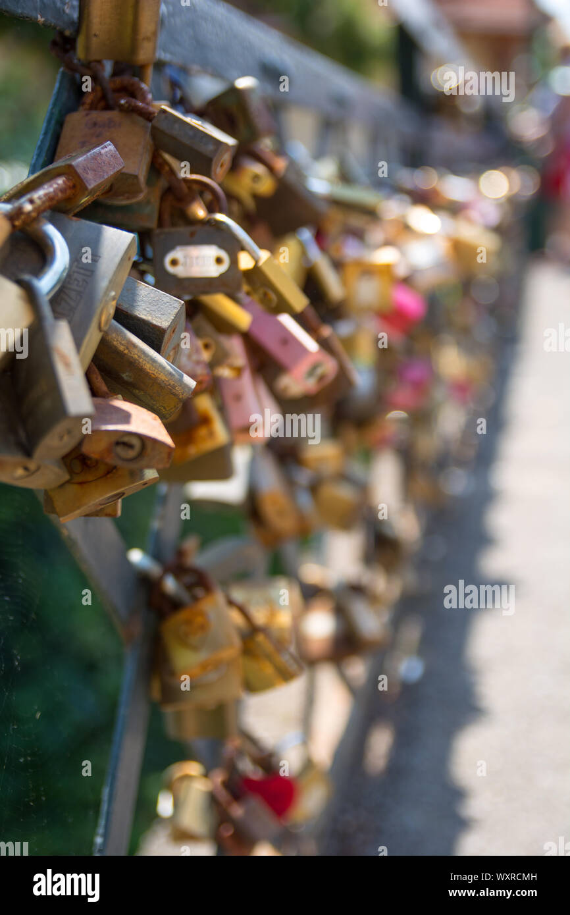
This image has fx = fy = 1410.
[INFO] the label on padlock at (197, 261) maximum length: 23 mm
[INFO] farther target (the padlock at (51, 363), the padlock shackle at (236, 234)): the padlock shackle
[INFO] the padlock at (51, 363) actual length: 69 mm
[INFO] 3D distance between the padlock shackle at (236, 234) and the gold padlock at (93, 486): 117 mm
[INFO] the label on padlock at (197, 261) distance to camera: 505 mm
